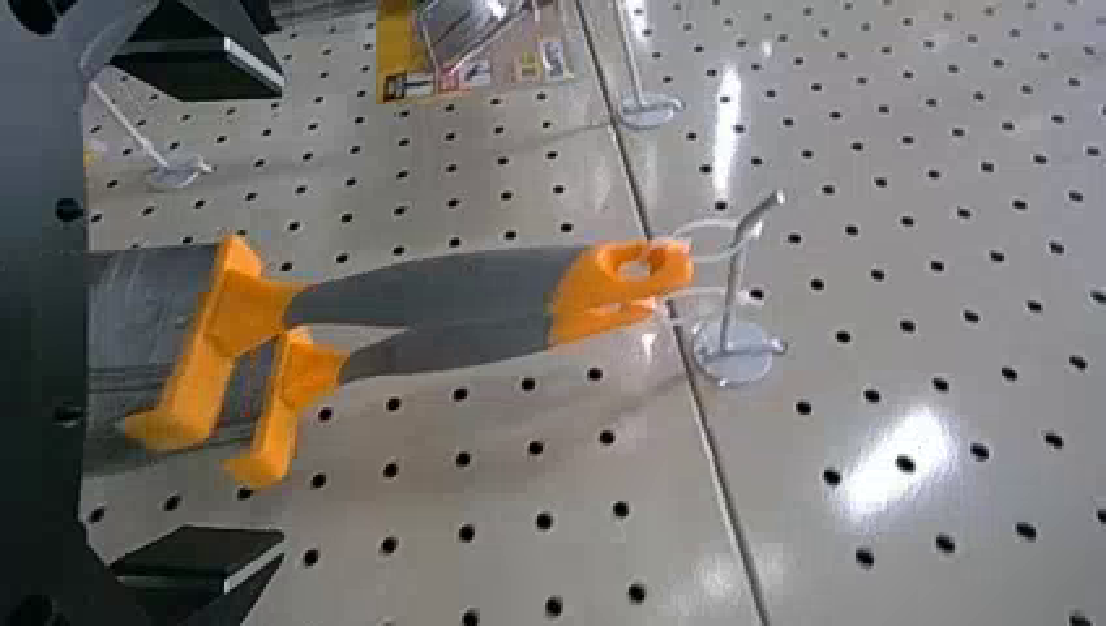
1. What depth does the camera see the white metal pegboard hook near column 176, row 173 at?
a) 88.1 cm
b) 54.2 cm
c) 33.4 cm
c) 33.4 cm
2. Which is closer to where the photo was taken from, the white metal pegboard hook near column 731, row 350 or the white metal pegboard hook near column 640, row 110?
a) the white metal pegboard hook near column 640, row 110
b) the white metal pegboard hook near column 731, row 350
b) the white metal pegboard hook near column 731, row 350
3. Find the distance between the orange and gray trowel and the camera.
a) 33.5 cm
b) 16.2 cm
b) 16.2 cm
